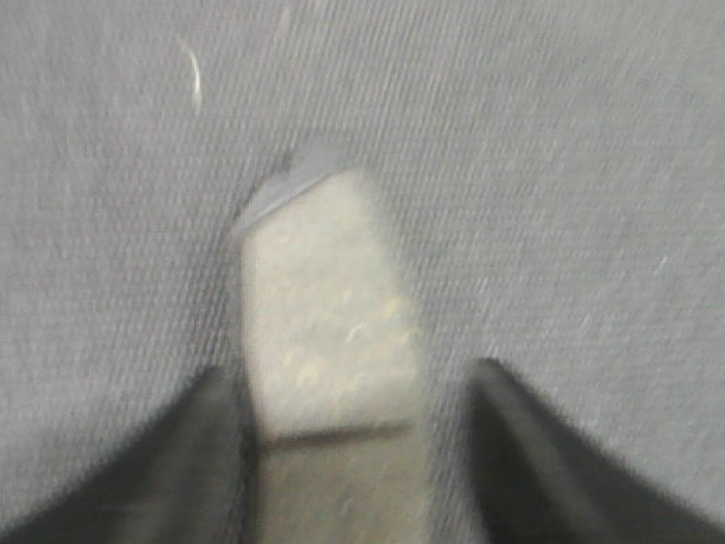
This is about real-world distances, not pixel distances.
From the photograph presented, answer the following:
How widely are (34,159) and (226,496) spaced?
83mm

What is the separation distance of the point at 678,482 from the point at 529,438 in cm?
10.3

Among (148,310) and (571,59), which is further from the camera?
(571,59)

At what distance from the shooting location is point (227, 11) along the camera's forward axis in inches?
6.07

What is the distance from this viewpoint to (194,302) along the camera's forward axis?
15.0 cm

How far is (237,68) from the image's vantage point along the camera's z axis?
0.154 meters

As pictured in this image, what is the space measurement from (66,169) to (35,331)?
0.035 meters

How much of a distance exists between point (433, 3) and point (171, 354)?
0.103m

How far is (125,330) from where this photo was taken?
0.482ft

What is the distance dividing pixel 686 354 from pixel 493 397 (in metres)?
0.094

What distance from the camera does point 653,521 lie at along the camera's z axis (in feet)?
0.241

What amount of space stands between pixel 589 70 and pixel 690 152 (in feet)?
0.113

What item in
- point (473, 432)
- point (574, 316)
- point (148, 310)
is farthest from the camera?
point (574, 316)

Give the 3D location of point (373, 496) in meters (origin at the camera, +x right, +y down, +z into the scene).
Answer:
(0.002, 0.039, 0.121)

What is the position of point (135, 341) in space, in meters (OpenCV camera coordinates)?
(-0.049, 0.015, 0.147)

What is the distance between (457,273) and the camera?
0.164 metres

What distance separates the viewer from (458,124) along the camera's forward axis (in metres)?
0.165

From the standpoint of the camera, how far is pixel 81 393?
5.70 inches

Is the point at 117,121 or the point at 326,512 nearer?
the point at 326,512

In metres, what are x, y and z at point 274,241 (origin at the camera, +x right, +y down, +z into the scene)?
(-0.016, -0.006, 0.124)

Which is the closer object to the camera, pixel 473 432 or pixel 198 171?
pixel 473 432

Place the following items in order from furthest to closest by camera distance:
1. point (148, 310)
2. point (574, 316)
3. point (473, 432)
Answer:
1. point (574, 316)
2. point (148, 310)
3. point (473, 432)

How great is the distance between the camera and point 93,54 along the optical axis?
0.148 meters
